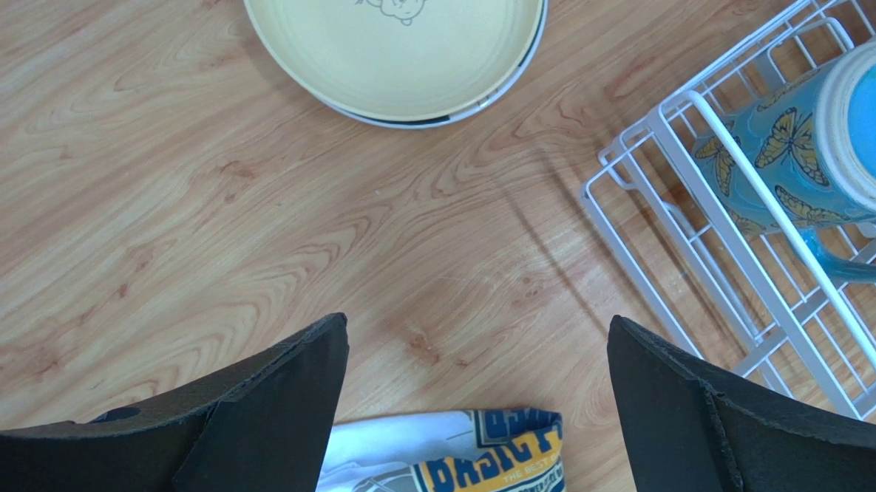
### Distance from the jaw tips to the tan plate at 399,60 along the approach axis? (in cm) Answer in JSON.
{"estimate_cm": 25.0}

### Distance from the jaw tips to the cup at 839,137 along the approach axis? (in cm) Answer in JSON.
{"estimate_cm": 10.6}

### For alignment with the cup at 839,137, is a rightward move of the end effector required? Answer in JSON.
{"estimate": true}

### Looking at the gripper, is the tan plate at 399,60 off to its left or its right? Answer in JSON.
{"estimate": "left"}

